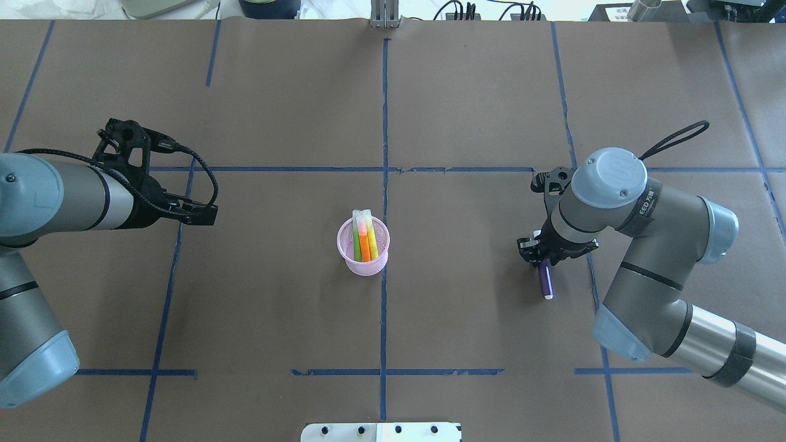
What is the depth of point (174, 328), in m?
0.781
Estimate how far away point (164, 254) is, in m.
0.828
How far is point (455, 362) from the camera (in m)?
0.761
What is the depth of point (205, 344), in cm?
77.1
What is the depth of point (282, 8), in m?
1.123
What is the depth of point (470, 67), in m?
0.990
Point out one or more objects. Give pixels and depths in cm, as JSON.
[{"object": "small metal cup", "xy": [641, 10], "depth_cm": 107.4}, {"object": "aluminium frame post", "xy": [383, 13], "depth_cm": 99.4}, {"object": "orange black connector strip", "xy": [462, 15], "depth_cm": 112.2}]
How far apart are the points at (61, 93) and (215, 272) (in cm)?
56.9
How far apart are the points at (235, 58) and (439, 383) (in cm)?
82.9
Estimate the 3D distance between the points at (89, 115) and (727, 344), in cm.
119.8
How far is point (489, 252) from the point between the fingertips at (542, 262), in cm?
10.2
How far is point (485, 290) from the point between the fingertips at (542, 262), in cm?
12.4
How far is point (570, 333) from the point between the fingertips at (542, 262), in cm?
13.7
